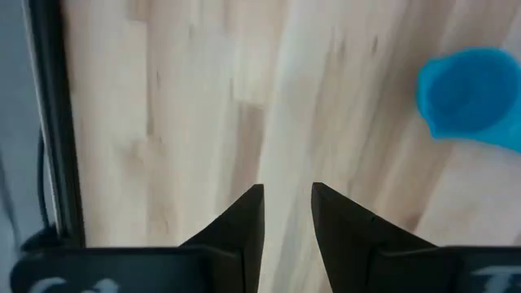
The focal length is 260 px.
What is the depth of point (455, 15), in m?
0.205
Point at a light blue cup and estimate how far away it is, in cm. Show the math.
Location: (469, 80)
Edges: (468, 50), (468, 138)
Apparent size = 138 − 50 = 88 px
True size ≈ 6.6 cm
Depth = focal length × true size / apparent size = 260 × 6.6 / 88 = 19.5 cm
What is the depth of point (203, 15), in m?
0.242
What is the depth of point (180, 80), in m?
0.267
